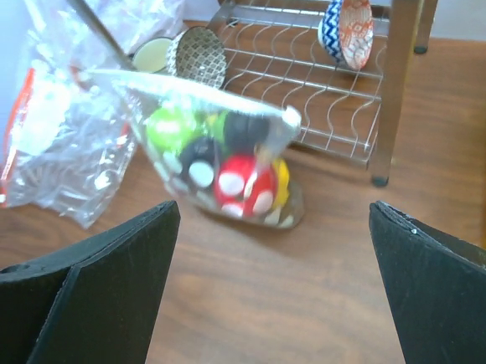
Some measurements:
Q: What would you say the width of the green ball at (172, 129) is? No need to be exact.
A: About 0.05 m.
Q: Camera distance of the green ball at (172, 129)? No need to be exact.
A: About 0.37 m.
